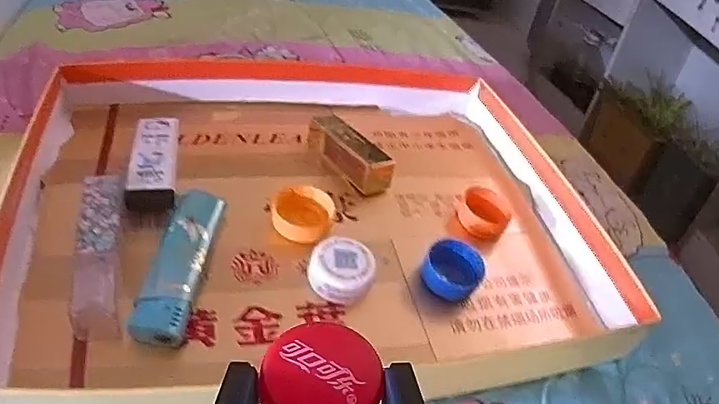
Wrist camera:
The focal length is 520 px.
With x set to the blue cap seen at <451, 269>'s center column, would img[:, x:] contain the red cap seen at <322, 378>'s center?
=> No
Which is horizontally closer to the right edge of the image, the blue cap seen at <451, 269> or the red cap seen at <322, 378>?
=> The blue cap
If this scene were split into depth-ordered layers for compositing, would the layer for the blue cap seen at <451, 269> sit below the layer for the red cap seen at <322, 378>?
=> Yes
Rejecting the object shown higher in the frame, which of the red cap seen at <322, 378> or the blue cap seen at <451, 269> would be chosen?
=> The red cap
